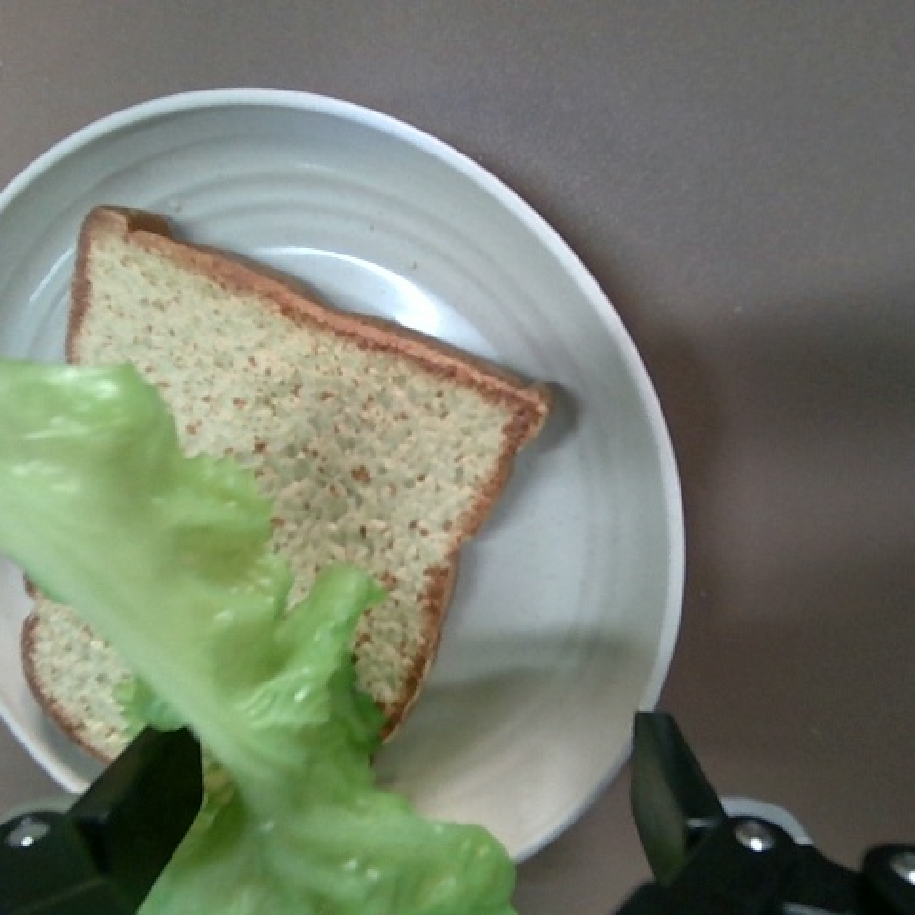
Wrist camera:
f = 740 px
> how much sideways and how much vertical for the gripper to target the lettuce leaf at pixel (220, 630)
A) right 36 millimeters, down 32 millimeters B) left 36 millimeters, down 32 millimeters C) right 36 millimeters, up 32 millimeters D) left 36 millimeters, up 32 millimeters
D) left 36 millimeters, up 32 millimeters
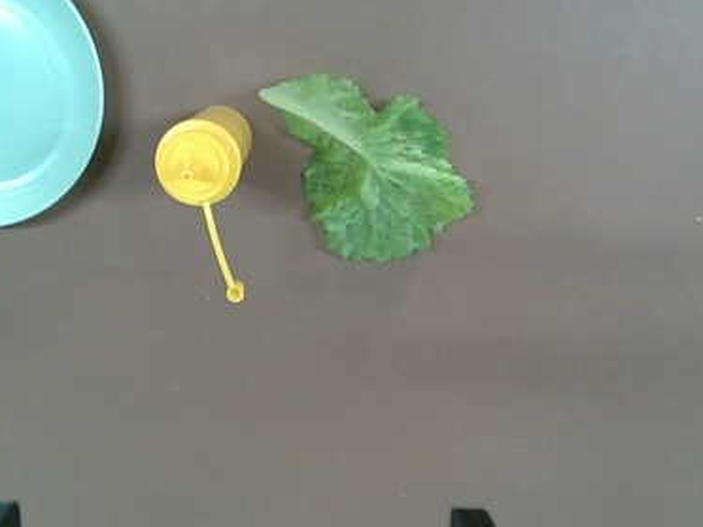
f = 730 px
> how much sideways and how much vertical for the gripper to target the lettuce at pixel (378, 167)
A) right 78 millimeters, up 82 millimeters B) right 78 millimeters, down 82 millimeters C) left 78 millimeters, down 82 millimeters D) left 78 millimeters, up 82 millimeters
A) right 78 millimeters, up 82 millimeters
